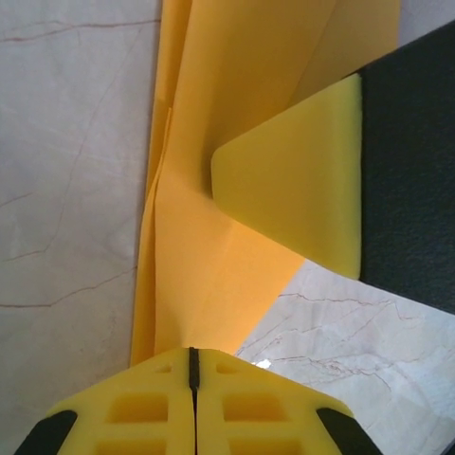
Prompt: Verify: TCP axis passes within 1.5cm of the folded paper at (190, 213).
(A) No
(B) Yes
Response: A

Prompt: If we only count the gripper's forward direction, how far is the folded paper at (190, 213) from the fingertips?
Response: 17mm

